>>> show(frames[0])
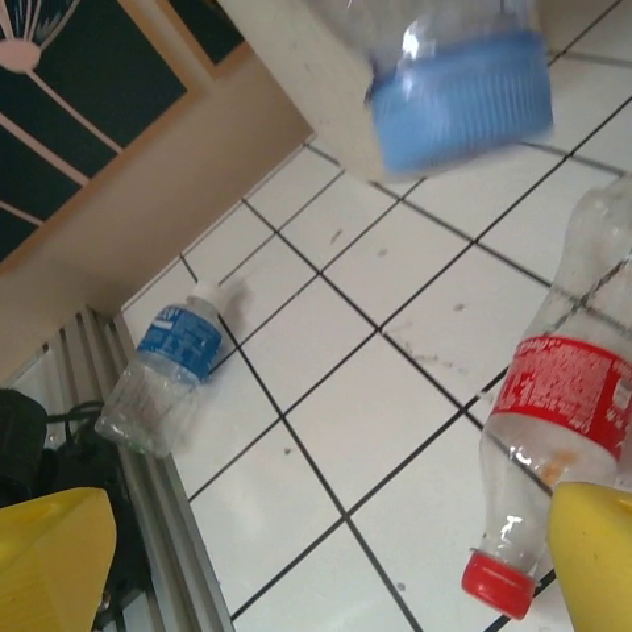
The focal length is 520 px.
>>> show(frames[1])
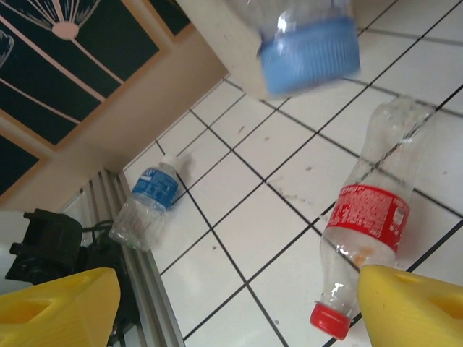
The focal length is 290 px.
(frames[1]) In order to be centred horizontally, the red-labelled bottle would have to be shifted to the left.
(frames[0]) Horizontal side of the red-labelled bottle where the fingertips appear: left
